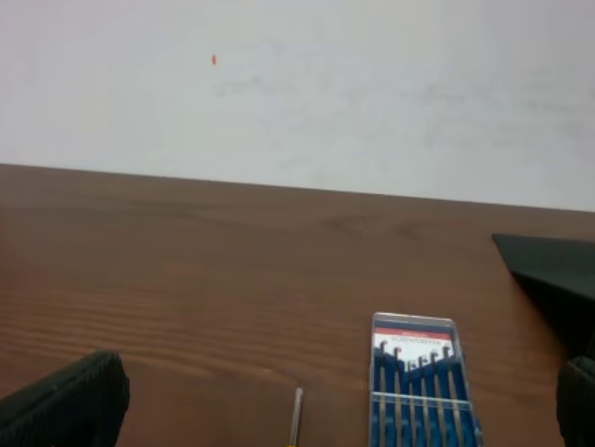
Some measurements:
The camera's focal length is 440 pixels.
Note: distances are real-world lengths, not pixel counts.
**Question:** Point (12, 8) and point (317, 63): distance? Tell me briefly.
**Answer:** Point (12, 8) and point (317, 63) are 39.5 centimeters apart.

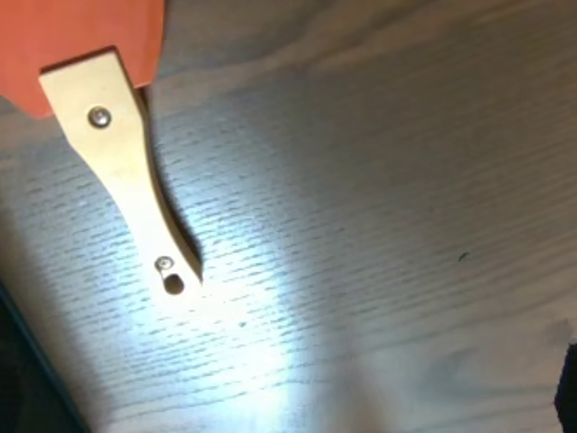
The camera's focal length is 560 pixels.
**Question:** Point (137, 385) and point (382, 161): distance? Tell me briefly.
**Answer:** Point (137, 385) and point (382, 161) are 18.2 centimeters apart.

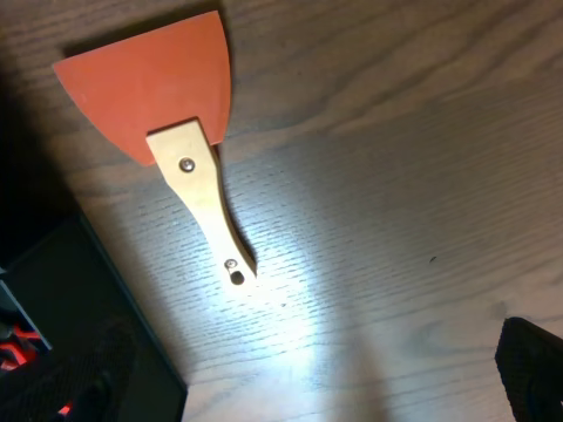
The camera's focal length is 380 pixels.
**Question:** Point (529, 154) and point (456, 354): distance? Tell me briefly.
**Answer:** Point (529, 154) and point (456, 354) are 18.5 centimeters apart.

